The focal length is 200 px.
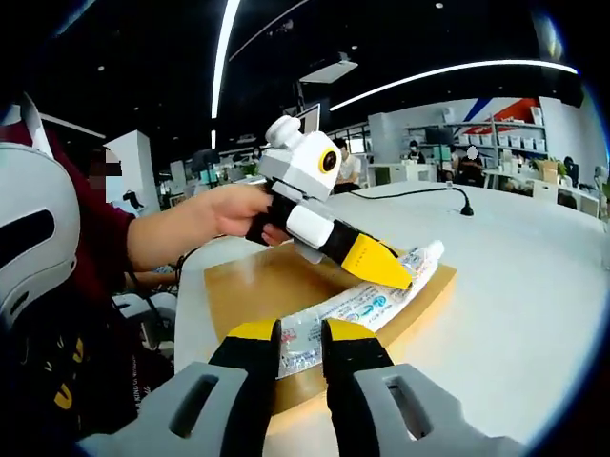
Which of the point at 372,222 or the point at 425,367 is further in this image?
the point at 372,222

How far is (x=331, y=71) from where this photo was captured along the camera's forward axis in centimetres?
270.0

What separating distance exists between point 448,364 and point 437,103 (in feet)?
19.847

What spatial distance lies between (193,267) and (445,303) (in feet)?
1.260

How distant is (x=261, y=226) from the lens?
225mm

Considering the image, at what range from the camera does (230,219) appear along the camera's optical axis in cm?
21.3

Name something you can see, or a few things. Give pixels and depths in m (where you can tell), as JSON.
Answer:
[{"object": "black cable", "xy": [419, 192]}, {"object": "toothpaste tube", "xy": [368, 307], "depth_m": 0.126}]

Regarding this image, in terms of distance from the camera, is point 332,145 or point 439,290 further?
point 332,145

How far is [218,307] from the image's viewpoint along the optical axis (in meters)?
0.166

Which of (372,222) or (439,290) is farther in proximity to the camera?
(372,222)

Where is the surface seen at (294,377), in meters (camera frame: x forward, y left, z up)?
(0.093, 0.004, -0.085)

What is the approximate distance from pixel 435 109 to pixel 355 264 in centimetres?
596.8

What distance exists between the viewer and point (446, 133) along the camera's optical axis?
119.23 inches

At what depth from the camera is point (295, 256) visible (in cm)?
25.3

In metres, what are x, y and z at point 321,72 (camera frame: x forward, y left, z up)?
(2.738, -0.342, 2.768)

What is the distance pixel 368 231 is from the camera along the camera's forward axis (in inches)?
14.89

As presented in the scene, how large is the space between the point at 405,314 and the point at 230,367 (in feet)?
0.408

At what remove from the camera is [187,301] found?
0.223 metres
